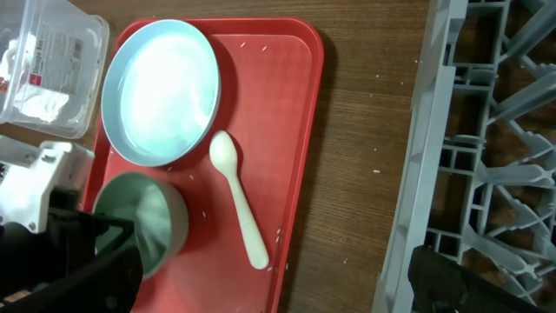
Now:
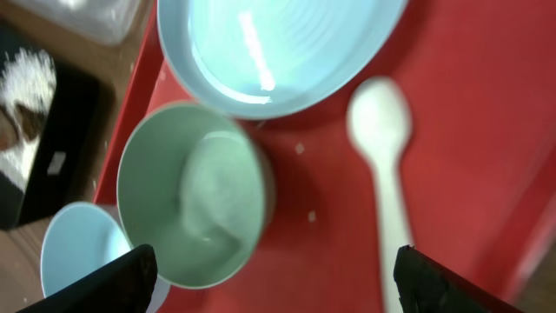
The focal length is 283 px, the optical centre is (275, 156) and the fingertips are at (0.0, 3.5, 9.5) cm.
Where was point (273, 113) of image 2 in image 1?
[174, 158]
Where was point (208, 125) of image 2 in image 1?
[142, 183]
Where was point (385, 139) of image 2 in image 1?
[228, 162]
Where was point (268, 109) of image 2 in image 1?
[170, 158]
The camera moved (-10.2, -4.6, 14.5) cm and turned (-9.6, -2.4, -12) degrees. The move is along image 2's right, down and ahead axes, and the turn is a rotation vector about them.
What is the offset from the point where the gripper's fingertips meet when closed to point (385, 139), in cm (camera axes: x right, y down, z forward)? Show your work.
In image 1: (228, 162)
Lens distortion: small
Corrected for the turn = (228, 162) rotated by (9.6, 2.4, 12) degrees = (244, 106)
Disparity in x = 244 - 385 = -141 px
Pixels from centre = 244 - 275 = -31 px
Depth = (focal length * move right - pixels from centre * move ahead) / disparity = (283 * (-10.2) - (-31) * 14.5) / (-141) = (-2886.6 - (-449.5)) / (-141) = -2437.1 / (-141) = 17.3 cm
Right of the camera = (x - centre x) * depth / focal length = (385 - 275) * 17.3 / 283 = 6.7 cm
Down from the camera = (y - centre y) * depth / focal length = (139 - 156) * 17.3 / 283 = -1.0 cm
From the fingertips = (right, down, depth) - fingertips = (6.7, -1.0, 17.3) - (0.0, 3.5, 9.5) = (6.7, -4.5, 7.8) cm
Between the fingers? no
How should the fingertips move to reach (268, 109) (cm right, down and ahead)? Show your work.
In image 1: (170, 158)
Lens distortion: small
Corrected for the turn = (170, 158) rotated by (9.6, 2.4, 12) degrees = (188, 90)
Disparity in x = 188 - 268 = -80 px
Pixels from centre = 188 - 275 = -87 px
Depth = (focal length * move right - pixels from centre * move ahead) / disparity = (283 * (-10.2) - (-87) * 14.5) / (-80) = (-2886.6 - (-1261.5)) / (-80) = -1625.1 / (-80) = 20.3 cm
Right of the camera = (x - centre x) * depth / focal length = (268 - 275) * 20.3 / 283 = -0.5 cm
Down from the camera = (y - centre y) * depth / focal length = (109 - 156) * 20.3 / 283 = -3.4 cm
From the fingertips = (right, down, depth) - fingertips = (-0.5, -3.4, 20.3) - (0.0, 3.5, 9.5) = (-0.5, -6.9, 10.8) cm
Between the fingers? no
